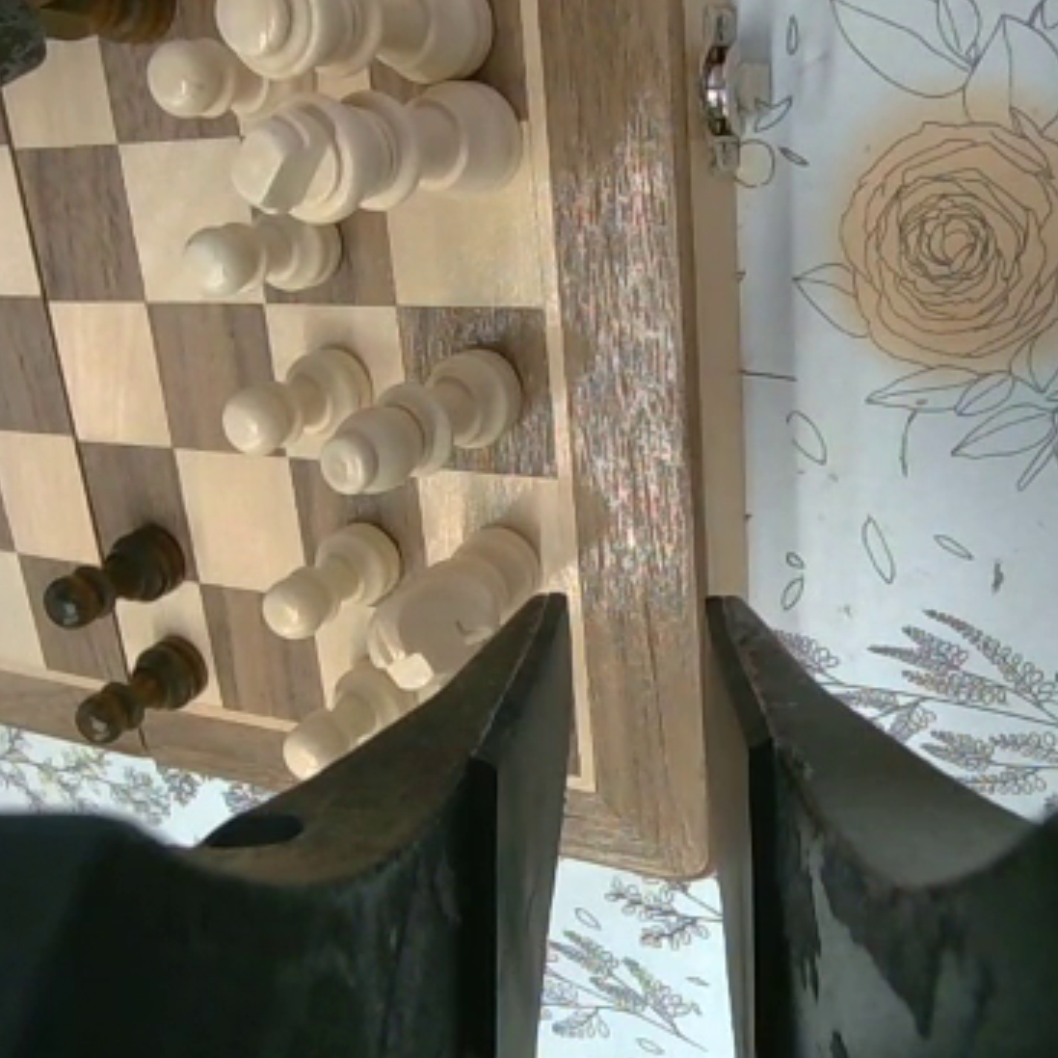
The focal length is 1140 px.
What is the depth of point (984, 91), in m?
0.18
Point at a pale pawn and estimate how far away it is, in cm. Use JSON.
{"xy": [325, 388], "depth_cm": 20.4}
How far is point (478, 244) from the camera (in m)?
0.19
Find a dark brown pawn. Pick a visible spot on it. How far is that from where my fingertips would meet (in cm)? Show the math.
Where the fingertips would meet: pixel (628, 628), depth ~ 14.9 cm
Dark brown pawn: pixel (171, 672), depth ~ 24.9 cm
Forward = object depth - fingertip depth = 24.9 - 14.9 = 10.0 cm
Right of the fingertips ~ -10.2 cm
Down from the fingertips ~ 2.3 cm
Straight-line distance = sqrt(forward**2 + right**2 + down**2) = sqrt(10.0**2 + (-10.2)**2 + 2.3**2) = 14.5 cm
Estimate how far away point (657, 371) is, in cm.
18.8
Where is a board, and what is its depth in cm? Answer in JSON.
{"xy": [36, 411], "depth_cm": 25.0}
